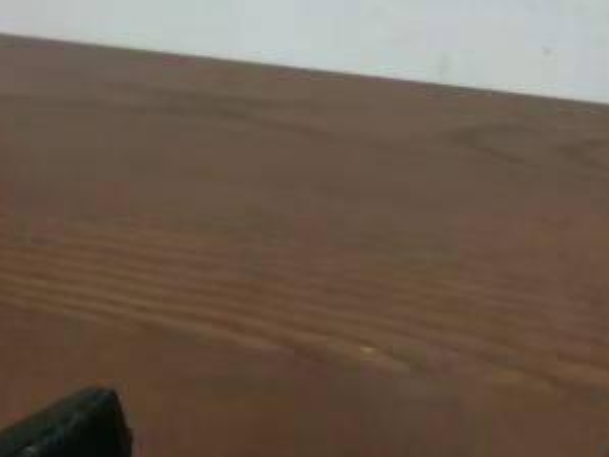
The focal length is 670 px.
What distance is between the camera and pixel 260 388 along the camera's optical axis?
32.8 centimetres

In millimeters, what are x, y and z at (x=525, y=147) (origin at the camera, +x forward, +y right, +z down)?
(511, 176, -65)

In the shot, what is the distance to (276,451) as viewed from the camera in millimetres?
298

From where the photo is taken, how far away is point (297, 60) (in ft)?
2.11

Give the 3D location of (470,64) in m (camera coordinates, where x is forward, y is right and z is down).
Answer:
(0.591, 0.151, -0.150)

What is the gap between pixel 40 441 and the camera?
8.5cm

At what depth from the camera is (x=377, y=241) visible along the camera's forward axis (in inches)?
16.40

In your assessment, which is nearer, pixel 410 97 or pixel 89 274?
pixel 89 274

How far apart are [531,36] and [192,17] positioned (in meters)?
0.32

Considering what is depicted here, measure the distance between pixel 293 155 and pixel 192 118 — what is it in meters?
0.10

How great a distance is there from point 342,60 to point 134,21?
20.6 cm

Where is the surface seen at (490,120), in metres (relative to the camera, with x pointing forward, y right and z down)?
(0.550, 0.158, -0.092)

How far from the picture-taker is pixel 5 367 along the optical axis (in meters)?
0.35

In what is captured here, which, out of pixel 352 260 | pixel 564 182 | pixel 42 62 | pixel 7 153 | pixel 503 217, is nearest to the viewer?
pixel 352 260

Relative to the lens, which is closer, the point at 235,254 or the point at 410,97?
the point at 235,254

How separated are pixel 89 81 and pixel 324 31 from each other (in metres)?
0.21

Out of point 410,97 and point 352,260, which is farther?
point 410,97

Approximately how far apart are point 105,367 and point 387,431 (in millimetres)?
139

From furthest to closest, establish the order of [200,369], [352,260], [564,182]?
[564,182] > [352,260] > [200,369]

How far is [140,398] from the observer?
32.7 cm

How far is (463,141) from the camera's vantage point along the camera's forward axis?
52.0 centimetres

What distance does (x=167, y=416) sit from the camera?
317 millimetres

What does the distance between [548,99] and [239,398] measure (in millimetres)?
413
